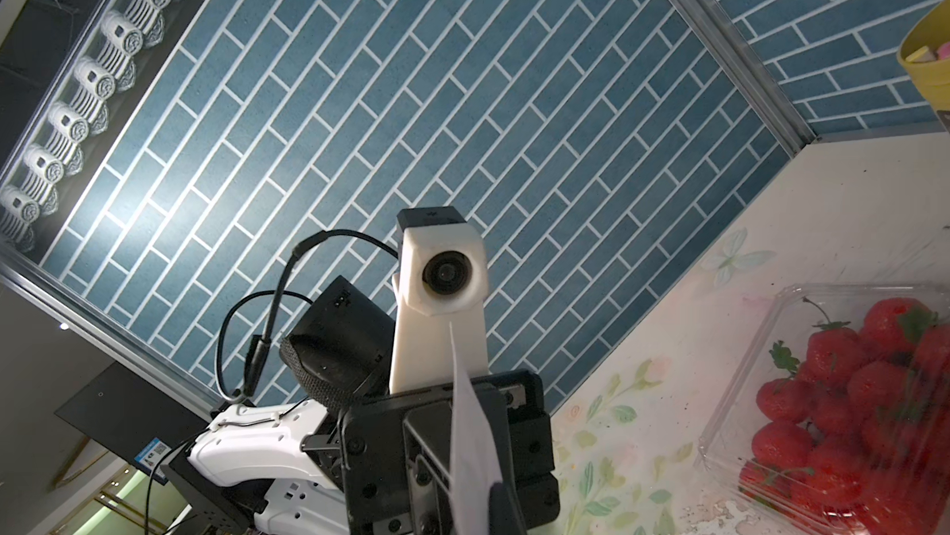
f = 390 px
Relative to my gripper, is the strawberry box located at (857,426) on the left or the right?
Going by the photo, right.
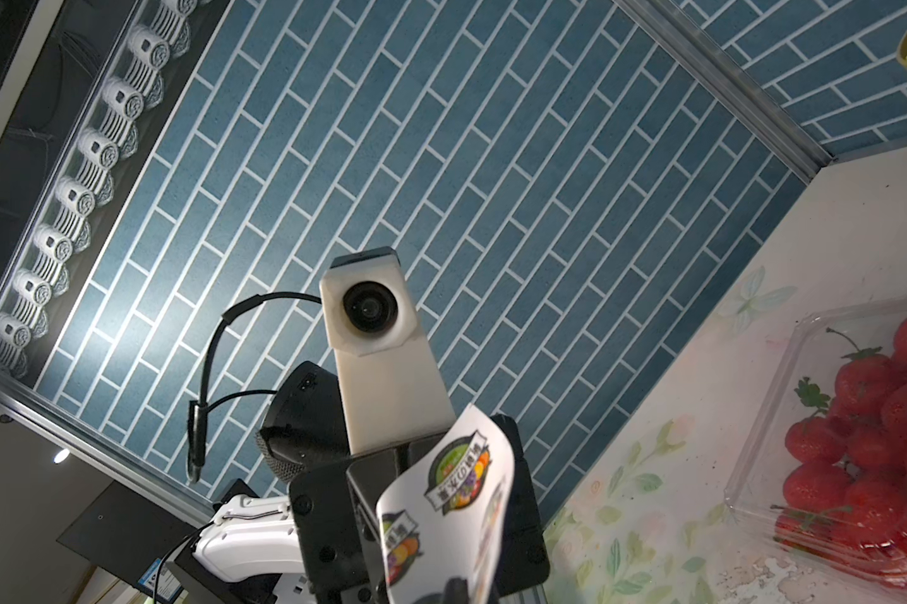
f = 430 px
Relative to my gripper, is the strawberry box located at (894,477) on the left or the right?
Going by the photo, right.
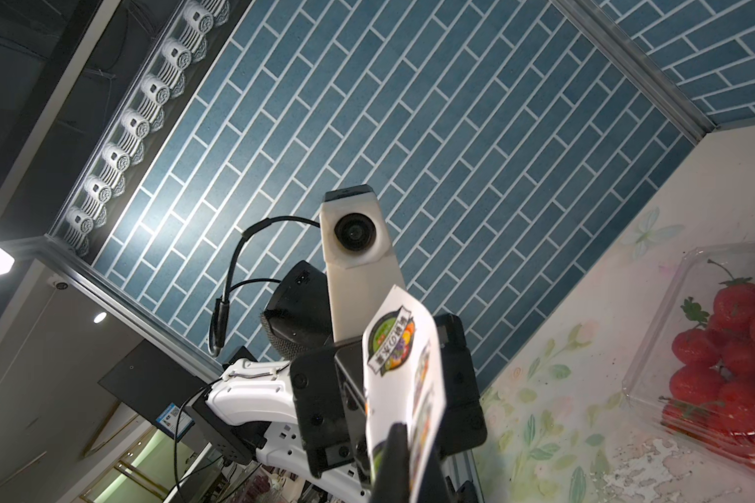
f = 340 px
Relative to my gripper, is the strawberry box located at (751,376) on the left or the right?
Going by the photo, right.
